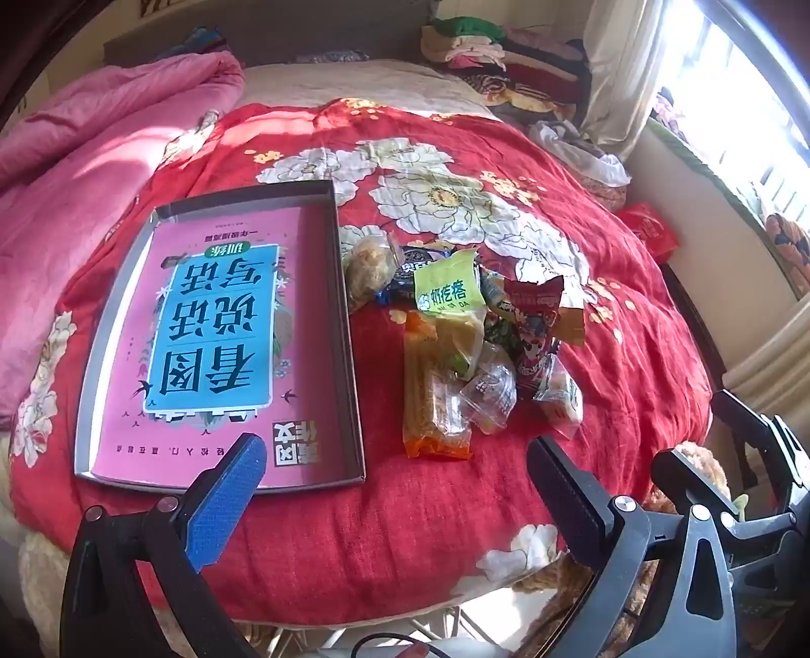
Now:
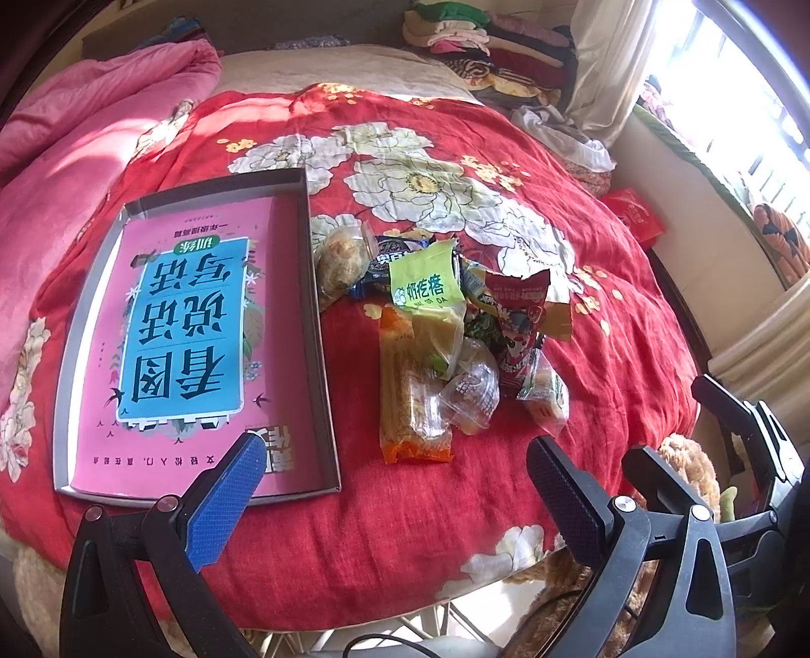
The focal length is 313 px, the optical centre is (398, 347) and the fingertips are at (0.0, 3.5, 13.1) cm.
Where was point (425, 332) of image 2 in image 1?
[448, 335]
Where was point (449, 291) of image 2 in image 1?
[471, 296]
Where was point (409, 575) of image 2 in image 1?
[426, 569]
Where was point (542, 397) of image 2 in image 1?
[557, 398]
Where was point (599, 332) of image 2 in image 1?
[612, 340]
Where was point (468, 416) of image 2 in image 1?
[487, 414]
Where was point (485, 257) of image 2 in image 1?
[504, 268]
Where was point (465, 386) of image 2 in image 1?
[484, 385]
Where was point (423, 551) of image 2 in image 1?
[441, 545]
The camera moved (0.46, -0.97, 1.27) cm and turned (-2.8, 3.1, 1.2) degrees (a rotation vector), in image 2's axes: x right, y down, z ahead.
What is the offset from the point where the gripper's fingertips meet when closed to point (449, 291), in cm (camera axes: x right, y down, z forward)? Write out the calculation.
Same point in image 1: (471, 296)
Lens distortion: small
Without the rotation = (471, 296) rotated by (2.8, -3.1, -1.2) degrees = (453, 279)
Shift in y = 279 − 291 = -12 px
Pixels from centre = 279 − 347 = -68 px
Depth = (focal length × move down − pixels from centre × move ahead) / shift = (313 × (-0.97) − (-68) × 1.27) / (-12) = (-303.61 − (-86.36)) / (-12) = -217.25 / (-12) = 18.1 cm
Right of the camera = (x − centre x) × depth / focal length = (449 − 398) × 18.1 / 313 = 2.9 cm
Down from the camera = (y − centre y) × depth / focal length = (291 − 347) × 18.1 / 313 = -3.2 cm
From the fingertips = (right, down, depth) − fingertips = (2.9, -3.2, 18.1) − (0.0, 3.5, 13.1) = (2.9, -6.7, 5.0) cm
Between the fingers? no
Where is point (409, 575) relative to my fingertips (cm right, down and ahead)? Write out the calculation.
Same point in image 1: (426, 569)
Lens distortion: too large to triangulate
Depth ≈ 16.0 cm
Right of the camera ≈ 0.7 cm
Down from the camera ≈ 14.5 cm
From the fingertips = (right, down, depth) − fingertips = (0.7, 14.5, 16.0) − (0.0, 3.5, 13.1) = (0.7, 11.0, 2.9) cm
Between the fingers? no
